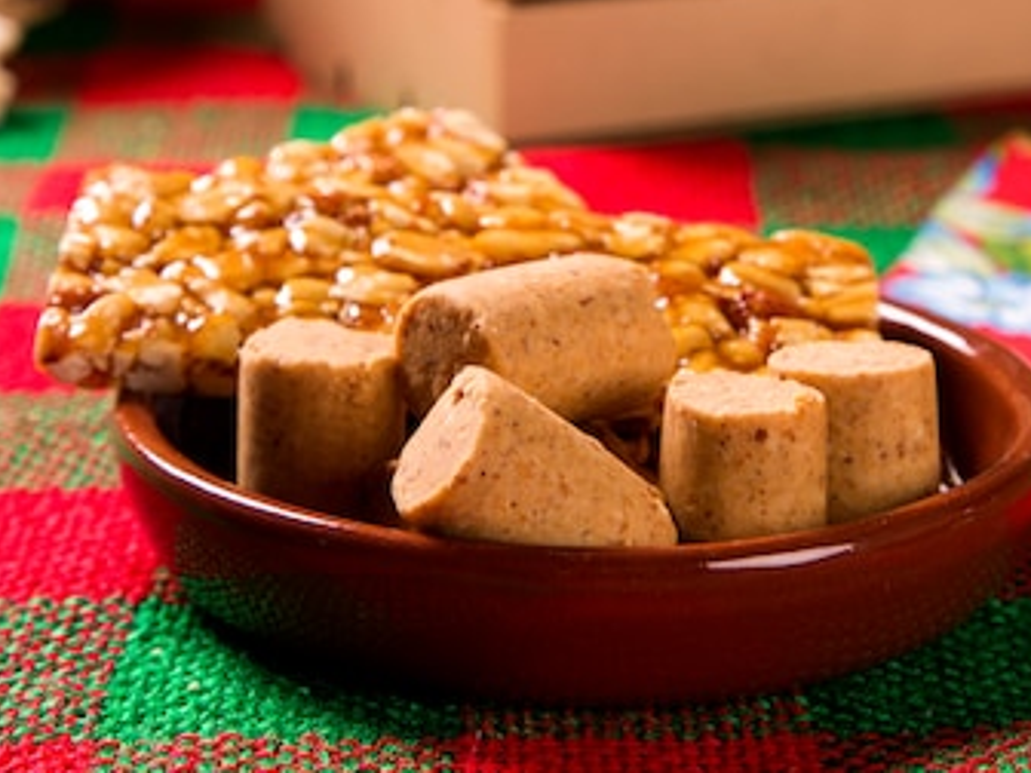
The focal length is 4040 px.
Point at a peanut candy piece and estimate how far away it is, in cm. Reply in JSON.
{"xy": [385, 249], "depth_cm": 61.4}
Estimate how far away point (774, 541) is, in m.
0.555
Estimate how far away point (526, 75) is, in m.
0.838
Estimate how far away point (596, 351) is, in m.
0.578
